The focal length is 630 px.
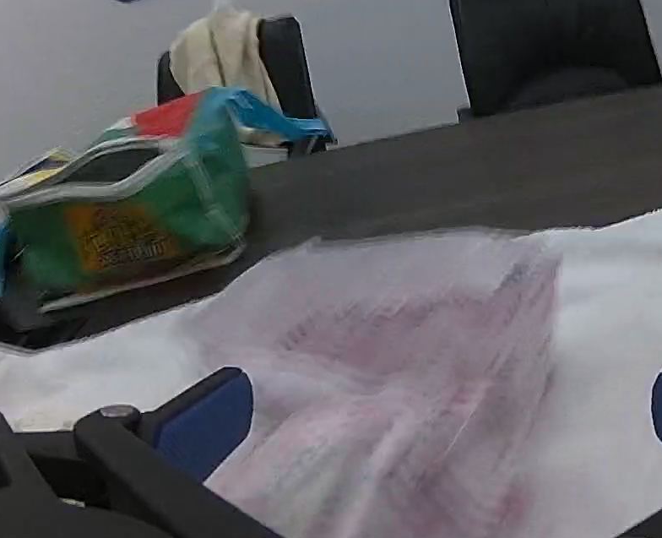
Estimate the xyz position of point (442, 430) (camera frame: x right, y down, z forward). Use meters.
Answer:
(0.042, 0.063, 0.237)

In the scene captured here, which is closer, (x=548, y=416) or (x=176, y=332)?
(x=548, y=416)

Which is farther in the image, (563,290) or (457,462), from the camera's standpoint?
(563,290)

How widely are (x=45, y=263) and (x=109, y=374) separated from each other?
0.881ft

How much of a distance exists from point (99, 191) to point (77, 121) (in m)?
2.328

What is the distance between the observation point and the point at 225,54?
173.8 centimetres

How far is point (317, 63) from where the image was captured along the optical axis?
2476 millimetres

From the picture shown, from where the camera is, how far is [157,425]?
0.338 feet

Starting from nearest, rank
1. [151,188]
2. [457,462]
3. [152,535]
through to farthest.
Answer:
[152,535], [457,462], [151,188]

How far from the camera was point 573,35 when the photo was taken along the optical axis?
137.7 cm

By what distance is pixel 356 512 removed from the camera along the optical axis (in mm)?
221

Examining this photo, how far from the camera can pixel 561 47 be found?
4.558 ft

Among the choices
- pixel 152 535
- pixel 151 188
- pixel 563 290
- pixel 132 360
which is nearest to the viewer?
pixel 152 535

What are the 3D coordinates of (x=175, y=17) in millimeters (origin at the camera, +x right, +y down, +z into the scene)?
(-691, -1028, 2448)

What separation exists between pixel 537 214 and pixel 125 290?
45.9 cm

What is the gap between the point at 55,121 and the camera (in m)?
2.680

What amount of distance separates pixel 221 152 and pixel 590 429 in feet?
1.799

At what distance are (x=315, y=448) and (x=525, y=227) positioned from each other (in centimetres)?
38.1

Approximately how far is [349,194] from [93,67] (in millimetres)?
2253

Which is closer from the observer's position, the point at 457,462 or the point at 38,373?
the point at 457,462

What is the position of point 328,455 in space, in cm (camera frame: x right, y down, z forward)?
(-0.3, 7.1, 23.3)

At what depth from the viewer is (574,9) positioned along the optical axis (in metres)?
1.372

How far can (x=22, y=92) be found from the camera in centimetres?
262.3
